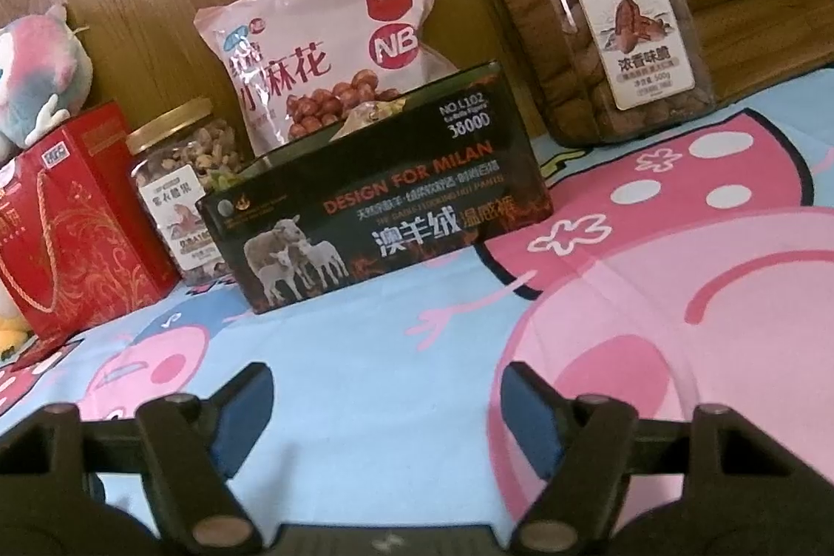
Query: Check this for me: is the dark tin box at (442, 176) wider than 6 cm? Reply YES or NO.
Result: YES
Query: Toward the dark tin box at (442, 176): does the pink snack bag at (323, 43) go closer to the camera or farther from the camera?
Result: closer
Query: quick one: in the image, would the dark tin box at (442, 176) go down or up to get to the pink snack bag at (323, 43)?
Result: up
